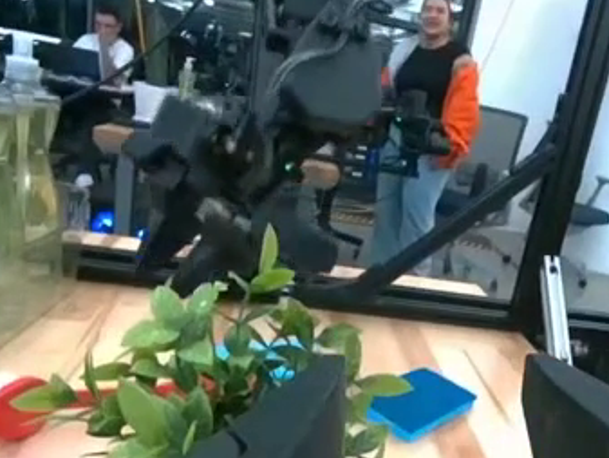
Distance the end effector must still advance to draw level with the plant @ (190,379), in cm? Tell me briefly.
11.5 cm or so.
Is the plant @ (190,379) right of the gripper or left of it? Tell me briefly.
Left, as far as I can tell.
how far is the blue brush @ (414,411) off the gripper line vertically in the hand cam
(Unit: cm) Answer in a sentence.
Jog 21.4 cm down.
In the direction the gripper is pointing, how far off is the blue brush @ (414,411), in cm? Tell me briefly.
Estimated 32.9 cm.
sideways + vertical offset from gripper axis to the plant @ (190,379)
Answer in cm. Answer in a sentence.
Move the gripper 9.0 cm left and 6.4 cm down.
